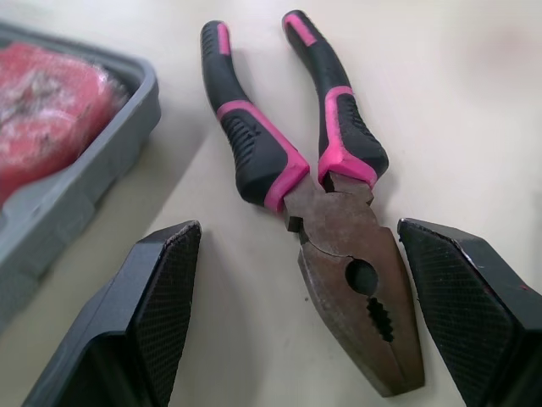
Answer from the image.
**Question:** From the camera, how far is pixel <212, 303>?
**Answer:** ~3.7 inches

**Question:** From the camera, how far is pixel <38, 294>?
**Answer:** ~3.6 inches

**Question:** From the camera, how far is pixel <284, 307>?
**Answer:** ~3.8 inches

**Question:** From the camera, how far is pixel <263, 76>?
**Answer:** ~5.8 inches

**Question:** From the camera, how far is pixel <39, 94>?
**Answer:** ~4.1 inches

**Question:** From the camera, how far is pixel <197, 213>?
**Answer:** ~4.3 inches

